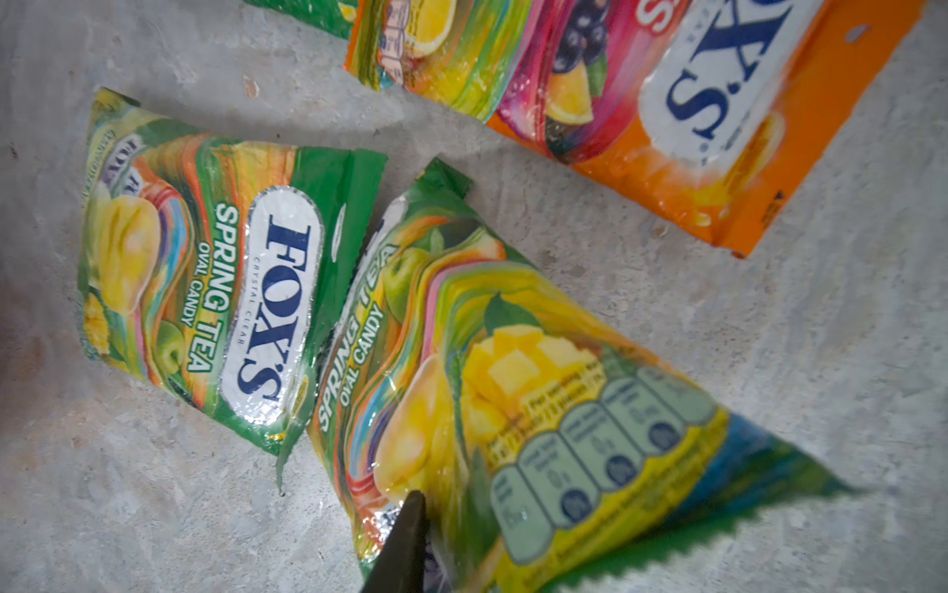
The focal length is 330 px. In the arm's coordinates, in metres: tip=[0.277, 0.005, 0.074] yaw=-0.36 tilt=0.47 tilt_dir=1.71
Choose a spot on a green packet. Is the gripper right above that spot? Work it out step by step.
Green packet: pixel (225, 225)
Spot straight below the gripper: (453, 509)
Gap right in the picture ≈ -0.110 m
Gap up in the picture ≈ 0.086 m
Picture right, in the arm's axes = (cos(yaw), sin(yaw)) = (cos(-0.36), sin(-0.36)) = (0.936, -0.352)
Picture up, in the arm's axes = (-sin(yaw), cos(yaw)) = (0.352, 0.936)
Move = gap right · picture right + gap up · picture up = -0.110 · (0.936, -0.352) + 0.086 · (0.352, 0.936) = (-0.073, 0.119) m
New position = tip + move = (0.277, 0.005) + (-0.073, 0.119) = (0.204, 0.124) m
Distance to move = √((-0.073)² + 0.119²) = 0.140 m
Lined up (within 0.02 m)? 0.140 ≥ 0.02, so no
